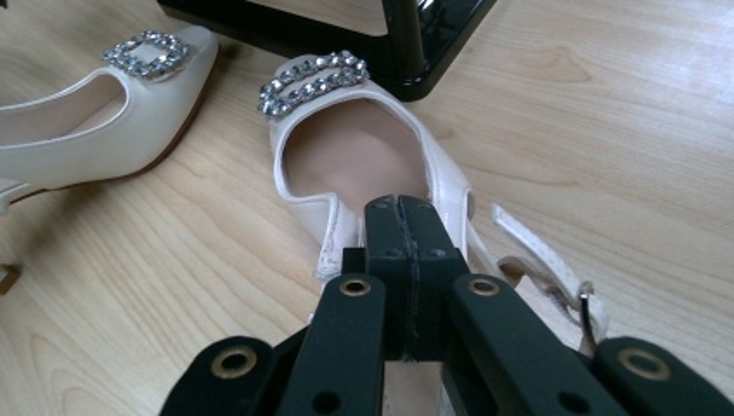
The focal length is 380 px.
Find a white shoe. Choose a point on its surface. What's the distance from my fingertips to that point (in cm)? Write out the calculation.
Where the fingertips would meet: at (395, 229), depth ≈ 11.2 cm
White shoe: at (96, 134), depth ≈ 20.9 cm
Ahead = object depth − fingertip depth = 20.9 − 11.2 = 9.7 cm
Right of the fingertips ≈ -16.0 cm
Down from the fingertips ≈ -4.8 cm
Distance = √(ahead² + right² + down²) = √(9.7² + (-16.0)² + (-4.8)²) = 19.3 cm
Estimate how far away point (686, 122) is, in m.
0.175
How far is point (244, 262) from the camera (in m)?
0.200
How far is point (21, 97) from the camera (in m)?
0.328
